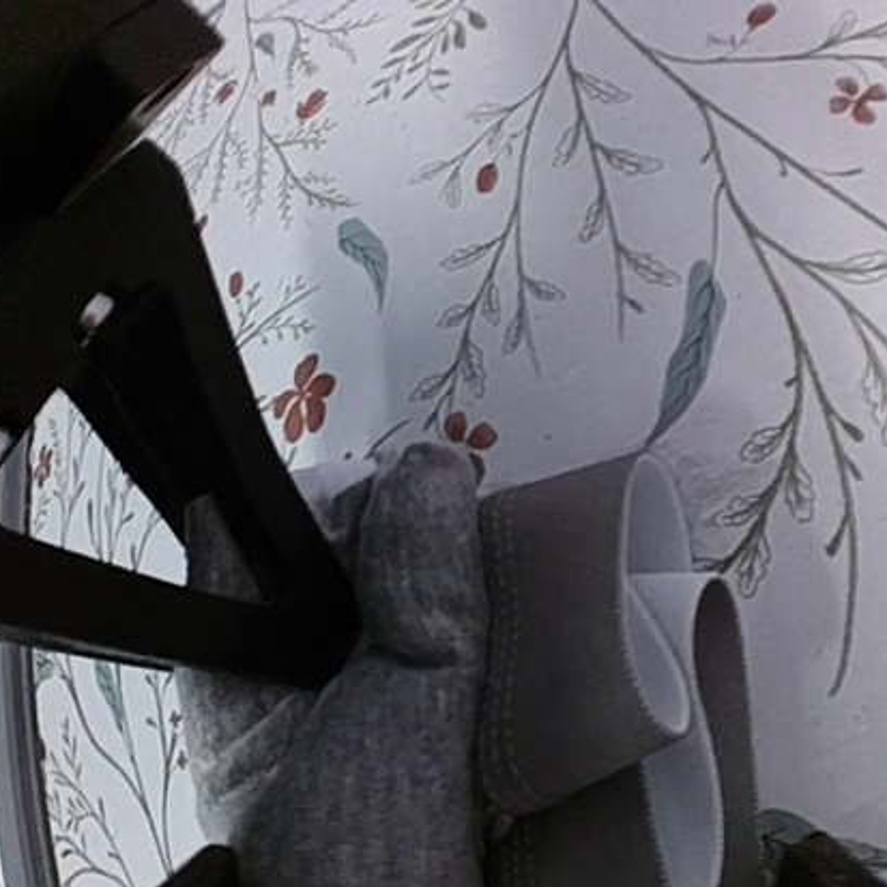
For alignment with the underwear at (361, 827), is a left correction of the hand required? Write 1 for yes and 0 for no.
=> 1
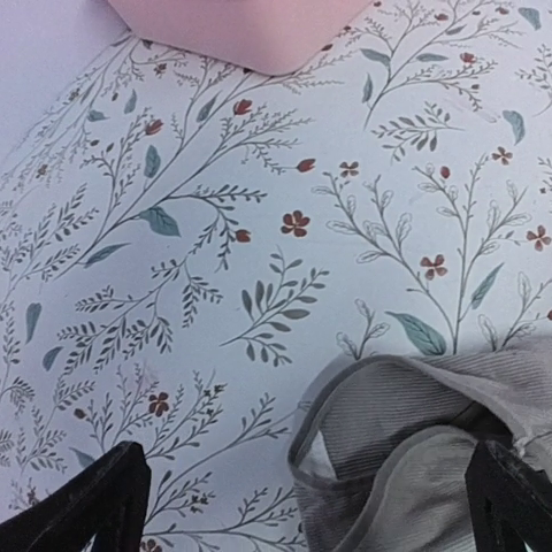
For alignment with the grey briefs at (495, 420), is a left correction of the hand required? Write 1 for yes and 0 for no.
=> 0
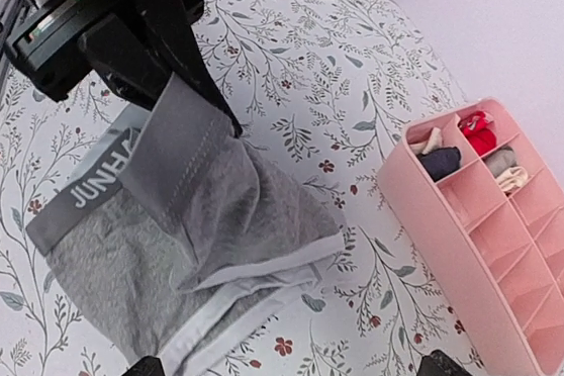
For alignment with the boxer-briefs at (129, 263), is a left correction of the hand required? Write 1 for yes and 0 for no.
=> 1
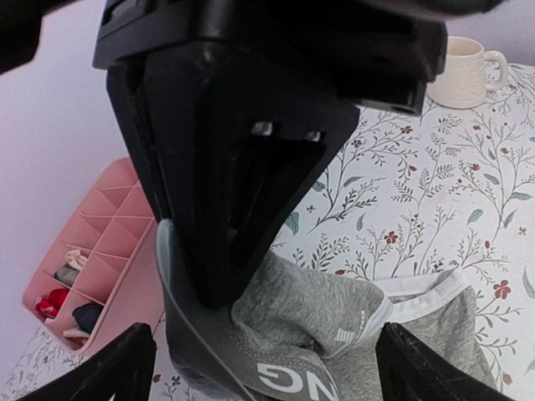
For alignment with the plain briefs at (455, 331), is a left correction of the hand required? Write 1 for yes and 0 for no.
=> 0
